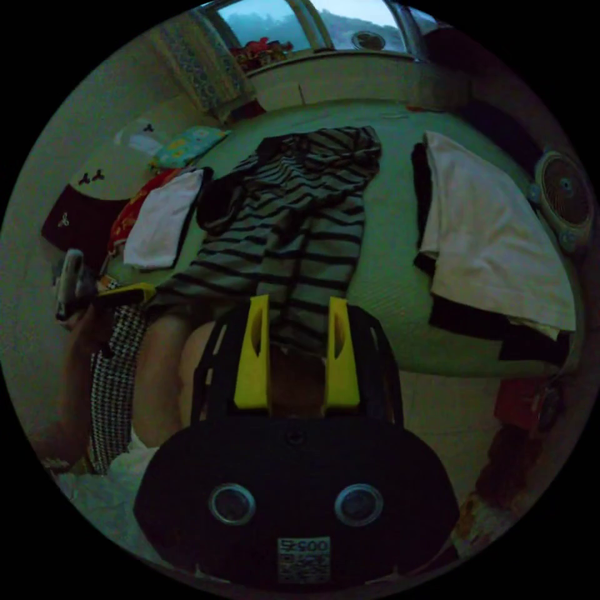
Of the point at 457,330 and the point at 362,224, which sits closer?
the point at 457,330

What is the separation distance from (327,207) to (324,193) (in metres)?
0.04

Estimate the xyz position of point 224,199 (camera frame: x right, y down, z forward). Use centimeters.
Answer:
(-21.3, -28.8, 41.0)

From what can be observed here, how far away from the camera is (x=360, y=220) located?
1.010ft

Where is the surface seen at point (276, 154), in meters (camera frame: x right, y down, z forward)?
(-0.084, -0.497, 0.456)

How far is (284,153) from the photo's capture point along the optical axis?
0.46m

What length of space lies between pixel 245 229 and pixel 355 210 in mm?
258

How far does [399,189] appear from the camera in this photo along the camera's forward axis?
313mm

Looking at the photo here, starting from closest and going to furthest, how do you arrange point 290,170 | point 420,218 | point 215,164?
point 420,218 < point 290,170 < point 215,164

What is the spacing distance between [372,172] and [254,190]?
12.61 inches

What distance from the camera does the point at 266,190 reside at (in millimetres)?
413

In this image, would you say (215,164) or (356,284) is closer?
(356,284)

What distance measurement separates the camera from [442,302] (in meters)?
0.22

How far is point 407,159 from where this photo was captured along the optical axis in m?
0.34

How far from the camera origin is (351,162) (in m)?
0.35

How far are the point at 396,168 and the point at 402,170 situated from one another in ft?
0.06

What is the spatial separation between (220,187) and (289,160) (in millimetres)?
222

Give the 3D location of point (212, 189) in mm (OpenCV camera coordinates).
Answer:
(-238, -304, 375)

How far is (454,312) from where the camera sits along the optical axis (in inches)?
8.38

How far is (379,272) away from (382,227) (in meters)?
0.10

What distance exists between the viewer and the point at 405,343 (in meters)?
0.25

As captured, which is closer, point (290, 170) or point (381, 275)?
point (381, 275)

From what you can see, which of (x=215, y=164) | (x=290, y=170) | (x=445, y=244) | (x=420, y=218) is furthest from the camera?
(x=215, y=164)
